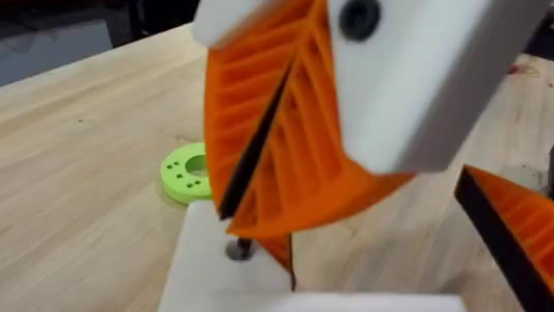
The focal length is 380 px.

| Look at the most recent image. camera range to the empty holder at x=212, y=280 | 0.112m |
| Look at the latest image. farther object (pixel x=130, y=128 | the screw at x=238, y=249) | pixel x=130, y=128 |
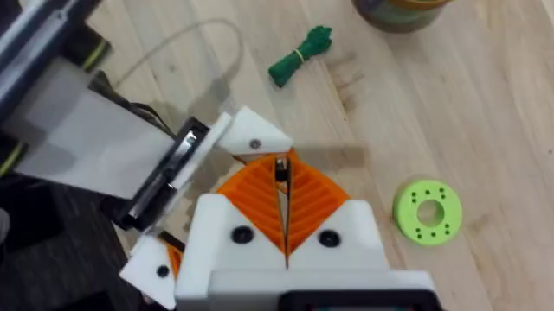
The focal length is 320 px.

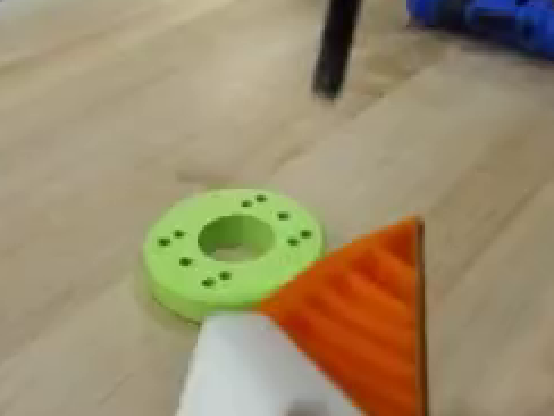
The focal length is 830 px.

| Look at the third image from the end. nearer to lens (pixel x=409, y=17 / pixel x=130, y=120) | pixel x=409, y=17 |
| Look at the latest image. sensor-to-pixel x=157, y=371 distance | 0.380m |
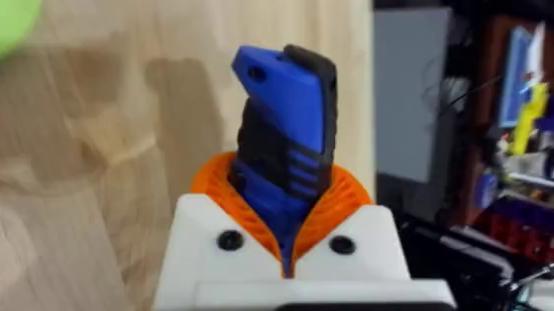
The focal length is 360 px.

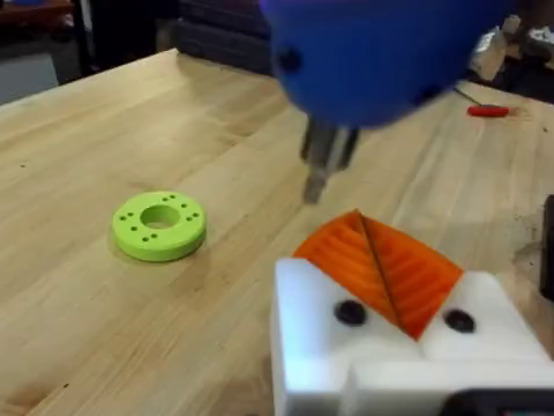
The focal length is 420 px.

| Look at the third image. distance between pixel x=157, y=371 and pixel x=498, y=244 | 0.192m |
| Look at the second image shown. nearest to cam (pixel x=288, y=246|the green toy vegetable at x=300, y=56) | pixel x=288, y=246 |
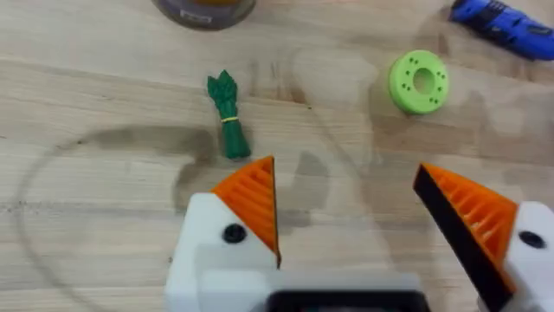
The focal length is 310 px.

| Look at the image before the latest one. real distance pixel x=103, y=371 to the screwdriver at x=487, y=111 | 0.730m |
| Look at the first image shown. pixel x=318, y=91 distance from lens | 0.108m |
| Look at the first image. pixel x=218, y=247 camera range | 0.123m |
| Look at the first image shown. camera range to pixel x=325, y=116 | 0.106m |
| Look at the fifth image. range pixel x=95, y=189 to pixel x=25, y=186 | 0.075m |
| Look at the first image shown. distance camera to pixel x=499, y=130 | 0.557m |
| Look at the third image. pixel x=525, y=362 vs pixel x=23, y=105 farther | pixel x=23, y=105 |
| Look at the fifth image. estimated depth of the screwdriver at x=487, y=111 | 0.754m |
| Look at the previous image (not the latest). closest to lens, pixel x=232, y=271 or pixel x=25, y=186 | pixel x=232, y=271 |
